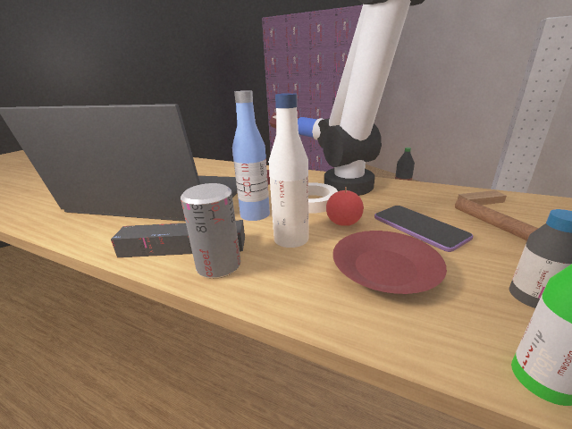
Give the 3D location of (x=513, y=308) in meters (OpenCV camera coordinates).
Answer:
(0.267, 0.111, 0.344)

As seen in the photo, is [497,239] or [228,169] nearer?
[497,239]

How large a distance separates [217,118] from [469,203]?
8.521ft

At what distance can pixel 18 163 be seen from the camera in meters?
1.038

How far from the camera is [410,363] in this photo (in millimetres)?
286

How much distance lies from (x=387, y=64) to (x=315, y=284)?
1.333 feet

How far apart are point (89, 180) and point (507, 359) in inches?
27.13

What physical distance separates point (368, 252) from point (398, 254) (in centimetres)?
4.3

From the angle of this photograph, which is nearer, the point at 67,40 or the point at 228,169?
the point at 228,169

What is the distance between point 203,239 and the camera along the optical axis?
382 millimetres

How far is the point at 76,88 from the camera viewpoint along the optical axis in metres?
2.162

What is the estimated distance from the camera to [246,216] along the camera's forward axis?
1.868 ft

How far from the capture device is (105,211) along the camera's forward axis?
0.609 m

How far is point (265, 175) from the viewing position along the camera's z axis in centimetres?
54.9

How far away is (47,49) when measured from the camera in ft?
6.594

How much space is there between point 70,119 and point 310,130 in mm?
647

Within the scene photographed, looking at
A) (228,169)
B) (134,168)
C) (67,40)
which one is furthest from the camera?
(67,40)

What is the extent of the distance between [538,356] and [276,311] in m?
0.248

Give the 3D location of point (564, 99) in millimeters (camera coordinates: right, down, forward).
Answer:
(1936, -799, 2036)

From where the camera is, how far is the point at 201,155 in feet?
9.262

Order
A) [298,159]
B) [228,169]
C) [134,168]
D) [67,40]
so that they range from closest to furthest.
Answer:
1. [298,159]
2. [134,168]
3. [228,169]
4. [67,40]

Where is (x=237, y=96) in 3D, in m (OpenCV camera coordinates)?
(-0.081, -0.195, 0.486)
